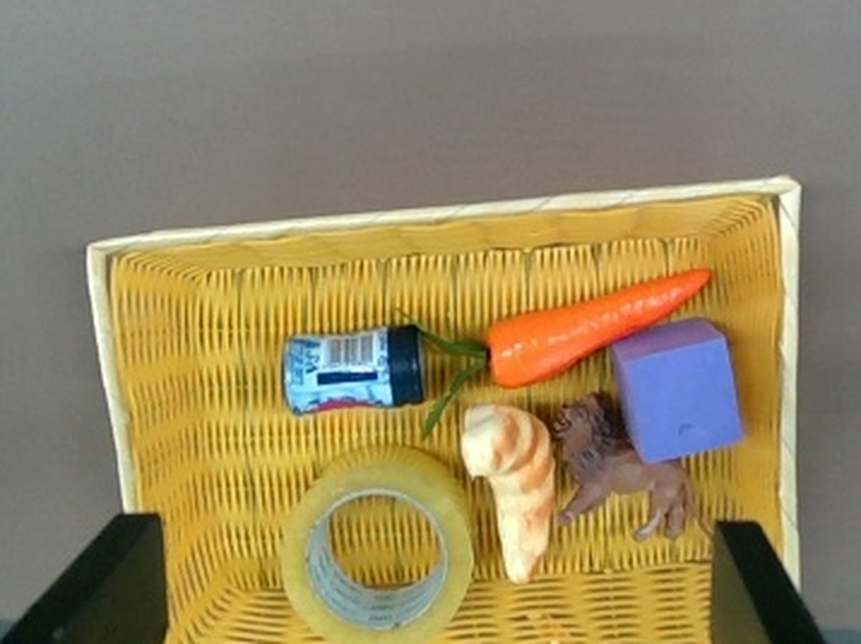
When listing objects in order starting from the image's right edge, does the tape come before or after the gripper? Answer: After
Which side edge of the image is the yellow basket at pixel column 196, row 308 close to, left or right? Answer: Left
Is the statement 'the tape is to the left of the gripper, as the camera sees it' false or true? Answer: True
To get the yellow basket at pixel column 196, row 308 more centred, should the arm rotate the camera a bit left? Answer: Yes
